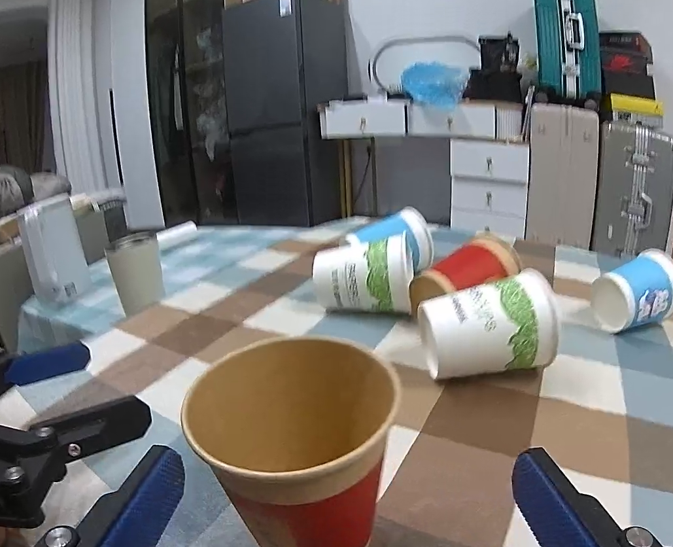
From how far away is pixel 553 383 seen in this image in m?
0.261

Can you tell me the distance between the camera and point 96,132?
3.276 meters

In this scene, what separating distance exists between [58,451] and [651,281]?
1.484 feet

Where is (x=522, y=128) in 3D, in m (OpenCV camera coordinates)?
(0.835, -0.698, 1.628)

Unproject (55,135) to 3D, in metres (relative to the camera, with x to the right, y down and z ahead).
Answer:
(-2.583, -1.406, 2.915)

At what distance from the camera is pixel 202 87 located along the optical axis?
2736mm

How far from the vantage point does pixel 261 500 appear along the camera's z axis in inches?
4.16

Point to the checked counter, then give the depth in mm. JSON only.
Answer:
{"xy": [656, 479], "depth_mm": 158}

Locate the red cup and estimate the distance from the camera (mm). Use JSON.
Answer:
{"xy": [303, 453], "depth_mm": 174}

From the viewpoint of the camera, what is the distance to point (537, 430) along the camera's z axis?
0.216 metres

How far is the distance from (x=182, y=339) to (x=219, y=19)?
293.2 cm

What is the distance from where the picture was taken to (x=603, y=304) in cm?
33.1

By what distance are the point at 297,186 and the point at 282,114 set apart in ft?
1.471

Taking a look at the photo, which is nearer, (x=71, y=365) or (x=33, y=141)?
(x=71, y=365)

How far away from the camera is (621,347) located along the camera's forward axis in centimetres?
29.8

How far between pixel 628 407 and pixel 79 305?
932 mm

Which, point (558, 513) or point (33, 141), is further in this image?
point (33, 141)

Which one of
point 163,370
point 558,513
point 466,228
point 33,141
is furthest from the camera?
point 33,141

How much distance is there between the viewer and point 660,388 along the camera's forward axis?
0.237m
